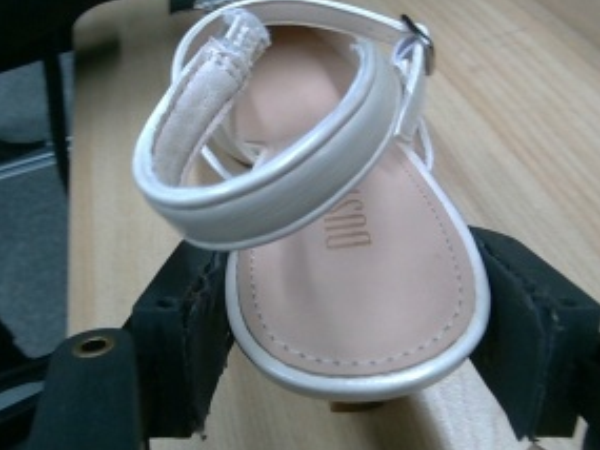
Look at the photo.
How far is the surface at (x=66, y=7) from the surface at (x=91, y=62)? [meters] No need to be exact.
0.06
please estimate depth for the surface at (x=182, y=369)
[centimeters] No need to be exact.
7
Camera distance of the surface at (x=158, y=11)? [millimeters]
286
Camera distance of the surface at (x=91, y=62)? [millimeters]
261
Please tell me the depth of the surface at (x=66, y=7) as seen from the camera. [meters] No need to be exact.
0.20
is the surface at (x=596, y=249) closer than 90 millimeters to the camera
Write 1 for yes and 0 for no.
0
